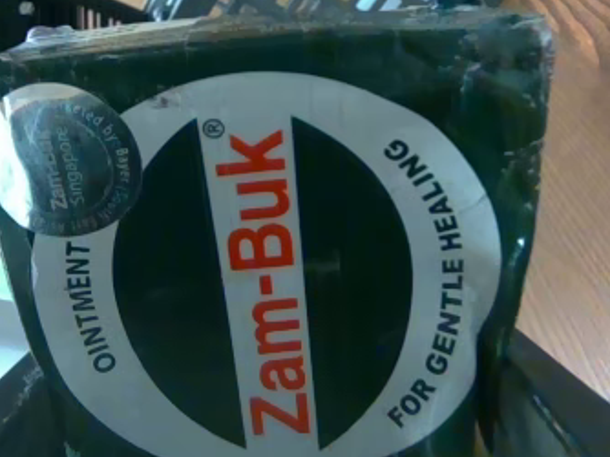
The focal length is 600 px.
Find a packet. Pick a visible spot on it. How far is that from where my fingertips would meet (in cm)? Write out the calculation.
Where the fingertips would meet: pixel (252, 363), depth ≈ 9.5 cm
Packet: pixel (262, 176), depth ≈ 6.8 cm
Ahead = object depth - fingertip depth = 6.8 - 9.5 = -2.7 cm
Right of the fingertips ≈ 0.1 cm
Down from the fingertips ≈ -3.1 cm
Straight-line distance = sqrt(ahead^2 + right^2 + down^2) = sqrt((-2.7)^2 + 0.1^2 + (-3.1)^2) = 4.1 cm
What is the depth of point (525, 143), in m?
0.068
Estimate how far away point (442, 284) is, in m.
0.072
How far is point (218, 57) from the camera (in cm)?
6.4
